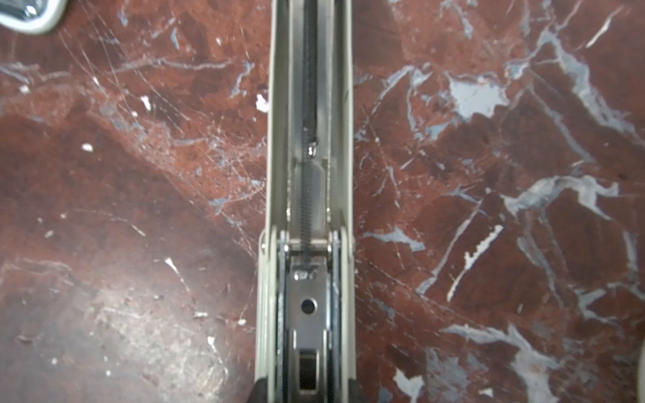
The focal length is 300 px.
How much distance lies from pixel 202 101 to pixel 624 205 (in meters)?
0.158

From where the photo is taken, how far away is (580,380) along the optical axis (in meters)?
0.111

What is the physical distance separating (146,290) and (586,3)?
0.622ft

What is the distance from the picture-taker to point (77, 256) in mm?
102

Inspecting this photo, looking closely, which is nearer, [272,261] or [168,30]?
[272,261]

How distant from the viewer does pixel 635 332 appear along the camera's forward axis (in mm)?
114

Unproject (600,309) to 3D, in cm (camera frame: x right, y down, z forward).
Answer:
(9.9, 3.7, 11.4)

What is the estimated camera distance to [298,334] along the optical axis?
0.079 m

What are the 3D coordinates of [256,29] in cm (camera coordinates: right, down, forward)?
(-2.5, -5.9, 11.5)

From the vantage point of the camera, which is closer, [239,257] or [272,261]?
[272,261]

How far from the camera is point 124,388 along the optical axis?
0.099 metres

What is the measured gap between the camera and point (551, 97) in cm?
12.1

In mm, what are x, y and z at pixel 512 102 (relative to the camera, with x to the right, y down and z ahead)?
(69, -34, 119)

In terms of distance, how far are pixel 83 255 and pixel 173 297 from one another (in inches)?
1.38

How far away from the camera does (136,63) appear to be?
4.34 inches

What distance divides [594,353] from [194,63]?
174mm

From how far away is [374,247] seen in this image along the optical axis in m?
0.110

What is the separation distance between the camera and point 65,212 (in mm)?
103

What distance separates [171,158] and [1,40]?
0.076 m

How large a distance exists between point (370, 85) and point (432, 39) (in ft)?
0.093
